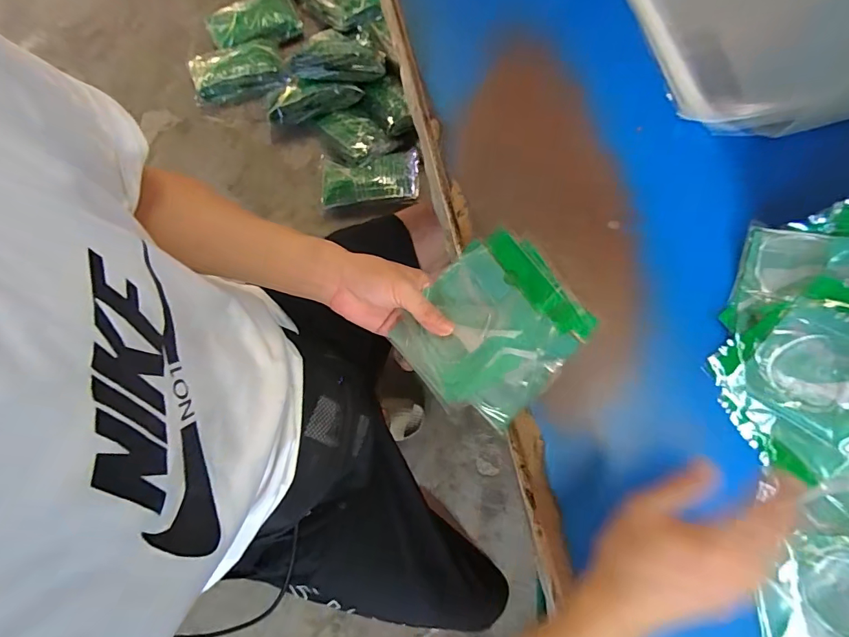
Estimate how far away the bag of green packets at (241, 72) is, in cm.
134.4
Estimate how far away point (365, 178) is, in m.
1.184
